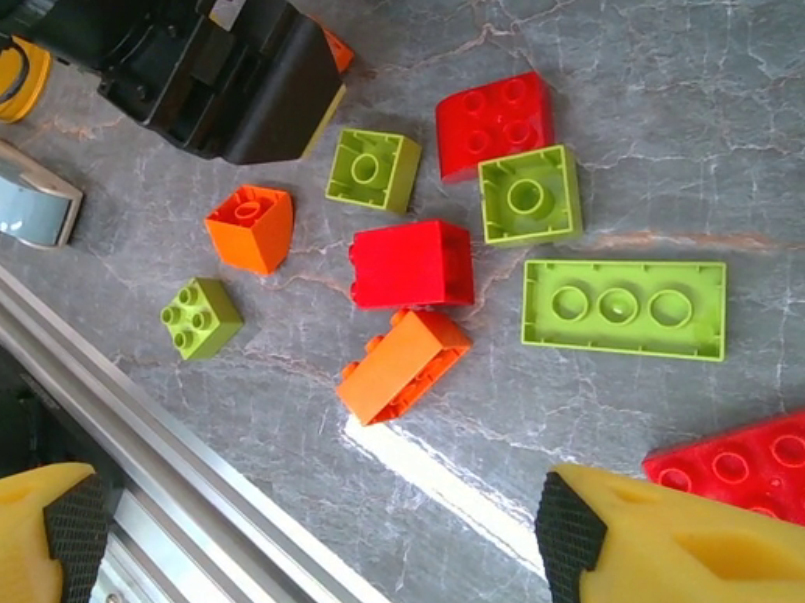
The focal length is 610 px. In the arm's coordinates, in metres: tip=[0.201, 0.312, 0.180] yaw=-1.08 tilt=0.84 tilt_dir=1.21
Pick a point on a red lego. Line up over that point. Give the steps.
Red lego: pixel (414, 265)
Spot straight below the gripper: (578, 408)
Offset right in the picture ≈ -0.049 m
Offset up in the picture ≈ 0.053 m
Picture right, in the arm's axes = (cos(yaw), sin(yaw)) = (cos(-1.08), sin(-1.08)) = (0.471, -0.882)
Picture up, in the arm's axes = (-sin(yaw), cos(yaw)) = (0.882, 0.471)
Move = offset right * picture right + offset up * picture up = -0.049 * (0.471, -0.882) + 0.053 * (0.882, 0.471) = (0.024, 0.068) m
Target = tip + move = (0.201, 0.312) + (0.024, 0.068) = (0.225, 0.380) m
Length of the move = sqrt(0.024^2 + 0.068^2) = 0.072 m
Lined up already (within 0.02 m)? 0.072 >= 0.02, so no
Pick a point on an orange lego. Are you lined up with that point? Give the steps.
Orange lego: pixel (405, 365)
Spot straight below the gripper: (578, 408)
Offset right in the picture ≈ -0.054 m
Offset up in the picture ≈ 0.015 m
Picture right, in the arm's axes = (cos(yaw), sin(yaw)) = (cos(-1.08), sin(-1.08)) = (0.471, -0.882)
Picture up, in the arm's axes = (-sin(yaw), cos(yaw)) = (0.882, 0.471)
Move = offset right * picture right + offset up * picture up = -0.054 * (0.471, -0.882) + 0.015 * (0.882, 0.471) = (-0.012, 0.055) m
Target = tip + move = (0.201, 0.312) + (-0.012, 0.055) = (0.189, 0.367) m
Length of the move = sqrt((-0.012)^2 + 0.055^2) = 0.056 m
Lined up (within 0.02 m)? 0.056 >= 0.02, so no
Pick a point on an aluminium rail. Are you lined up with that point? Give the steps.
Aluminium rail: pixel (126, 440)
Spot straight below the gripper: (578, 408)
Offset right in the picture ≈ -0.258 m
Offset up in the picture ≈ -0.033 m
Picture right, in the arm's axes = (cos(yaw), sin(yaw)) = (cos(-1.08), sin(-1.08)) = (0.471, -0.882)
Picture up, in the arm's axes = (-sin(yaw), cos(yaw)) = (0.882, 0.471)
Move = offset right * picture right + offset up * picture up = -0.258 * (0.471, -0.882) + (-0.033) * (0.882, 0.471) = (-0.151, 0.212) m
Target = tip + move = (0.201, 0.312) + (-0.151, 0.212) = (0.050, 0.524) m
Length of the move = sqrt((-0.151)^2 + 0.212^2) = 0.260 m
Lined up (within 0.02 m)? 0.260 >= 0.02, so no
